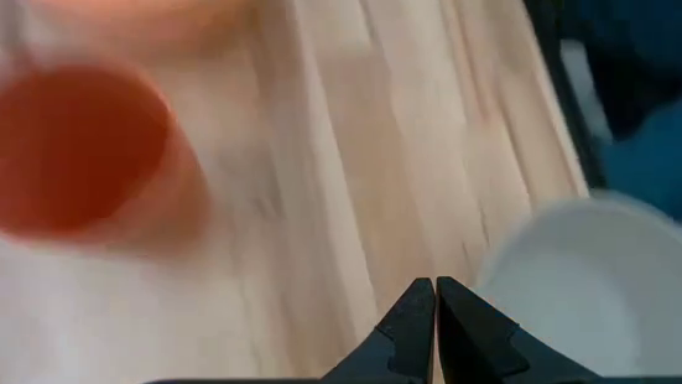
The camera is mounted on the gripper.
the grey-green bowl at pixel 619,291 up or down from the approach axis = down
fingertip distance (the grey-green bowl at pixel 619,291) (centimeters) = 24.5
